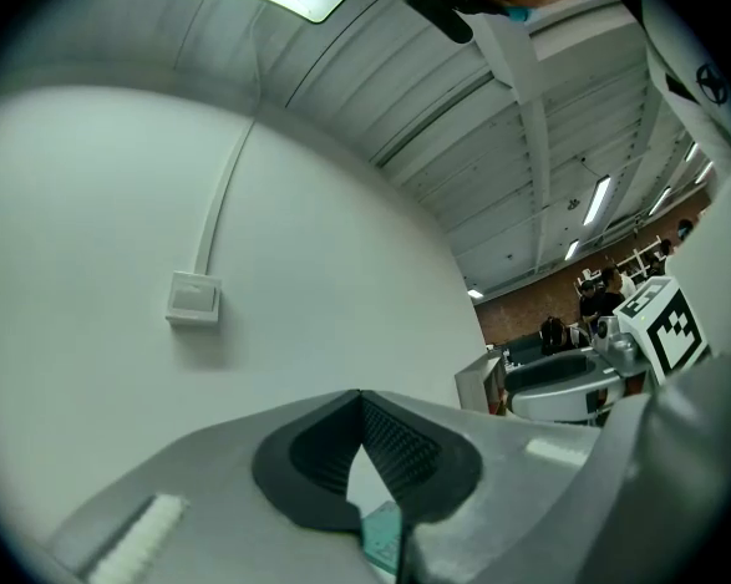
Q: Does the switch plate appear closer to the camera than the spot at pixel [297, 308] in this picture? (yes/no)
A: Yes
